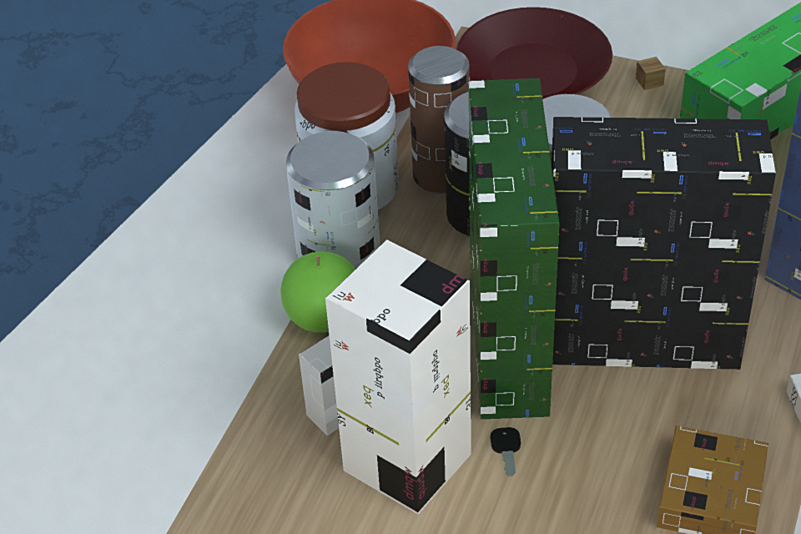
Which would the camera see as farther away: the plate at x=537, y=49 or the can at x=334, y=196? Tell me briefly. It's the plate.
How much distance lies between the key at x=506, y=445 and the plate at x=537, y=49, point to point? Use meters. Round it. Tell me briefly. Roughly 0.5 m.
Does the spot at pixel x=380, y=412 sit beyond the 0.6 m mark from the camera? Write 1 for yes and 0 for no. 1
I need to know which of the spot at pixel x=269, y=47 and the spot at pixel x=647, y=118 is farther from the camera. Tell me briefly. I'd go with the spot at pixel x=269, y=47.
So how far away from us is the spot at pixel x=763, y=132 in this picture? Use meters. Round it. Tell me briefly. Close to 1.1 m.
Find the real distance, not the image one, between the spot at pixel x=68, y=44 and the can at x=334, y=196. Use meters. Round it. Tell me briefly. Straight line: 1.8 m.
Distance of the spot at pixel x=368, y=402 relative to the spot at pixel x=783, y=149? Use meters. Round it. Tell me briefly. Estimated: 0.5 m.
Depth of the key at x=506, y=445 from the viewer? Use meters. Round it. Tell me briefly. 1.2 m.
